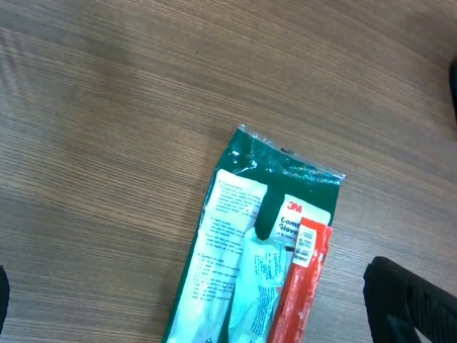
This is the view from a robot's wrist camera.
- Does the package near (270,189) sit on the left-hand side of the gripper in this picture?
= no
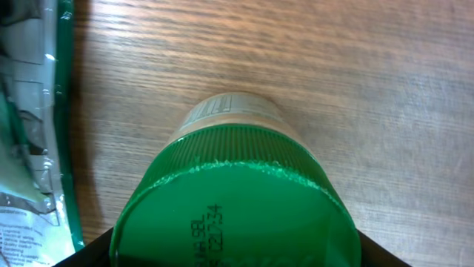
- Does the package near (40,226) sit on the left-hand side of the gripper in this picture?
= yes
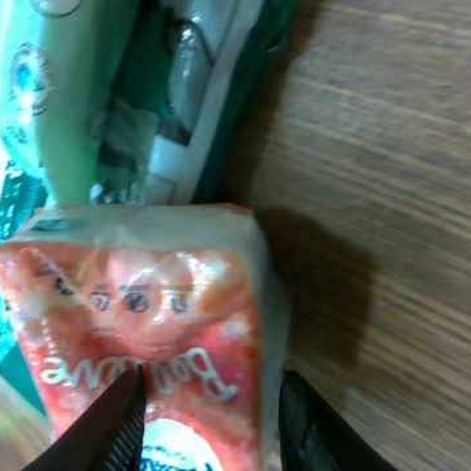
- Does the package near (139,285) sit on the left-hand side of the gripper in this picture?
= yes
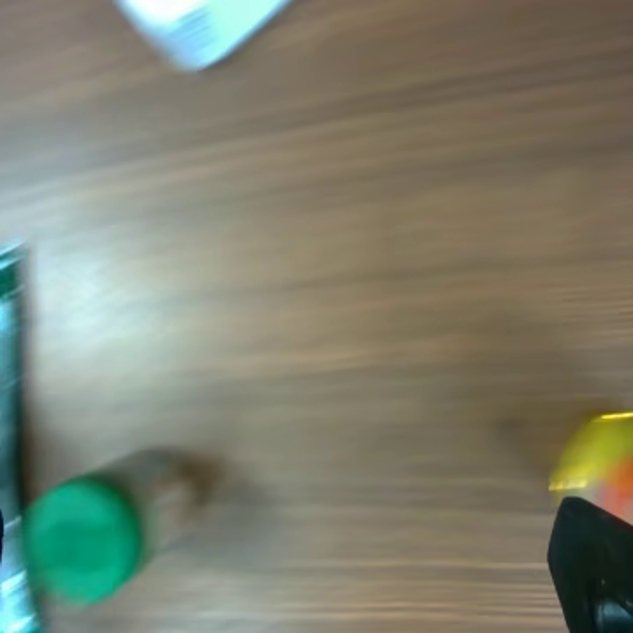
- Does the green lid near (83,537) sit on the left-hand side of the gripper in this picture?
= yes
